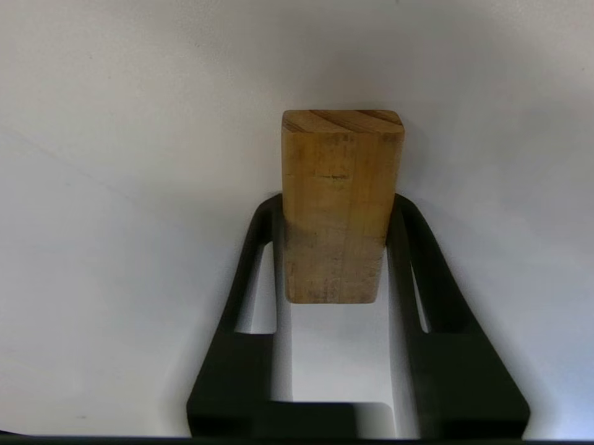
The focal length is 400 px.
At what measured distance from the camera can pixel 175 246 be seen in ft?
0.508

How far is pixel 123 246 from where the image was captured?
153mm

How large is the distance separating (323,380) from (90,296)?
12.2cm

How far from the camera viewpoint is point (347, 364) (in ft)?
0.670

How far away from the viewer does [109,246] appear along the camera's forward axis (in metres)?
0.154

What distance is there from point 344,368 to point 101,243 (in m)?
0.132

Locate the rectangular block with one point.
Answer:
[338,198]

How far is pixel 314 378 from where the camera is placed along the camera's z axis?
0.210 metres

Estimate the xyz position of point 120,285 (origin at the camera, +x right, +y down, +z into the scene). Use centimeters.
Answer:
(-7.3, 2.6, 16.5)

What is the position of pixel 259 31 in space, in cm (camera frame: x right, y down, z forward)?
(-1.1, -5.5, 11.4)

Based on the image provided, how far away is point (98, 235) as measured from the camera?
0.150 m

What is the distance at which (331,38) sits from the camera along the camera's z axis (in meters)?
0.115

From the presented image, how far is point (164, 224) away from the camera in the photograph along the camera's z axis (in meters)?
0.149
